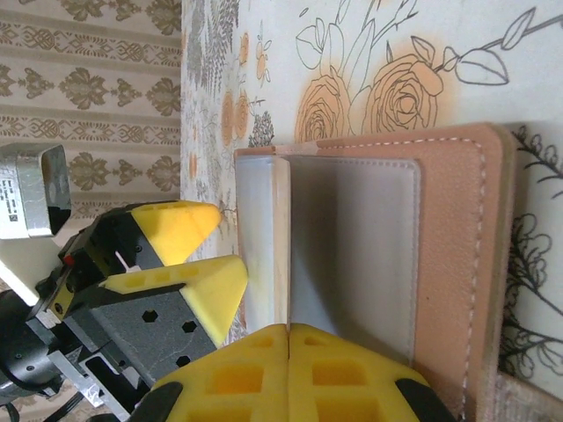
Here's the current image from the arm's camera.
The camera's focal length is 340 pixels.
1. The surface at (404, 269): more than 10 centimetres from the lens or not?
No
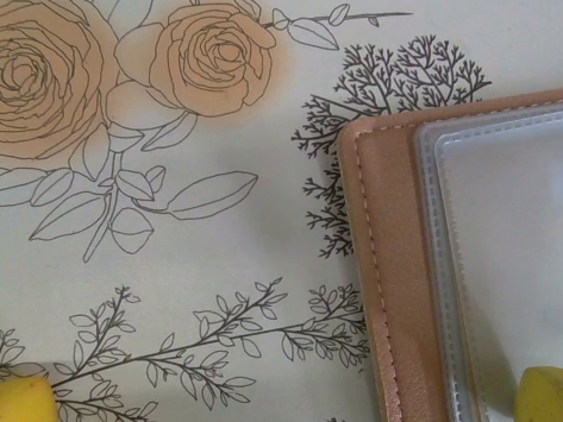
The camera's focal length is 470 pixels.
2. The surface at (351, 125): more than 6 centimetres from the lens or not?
Yes
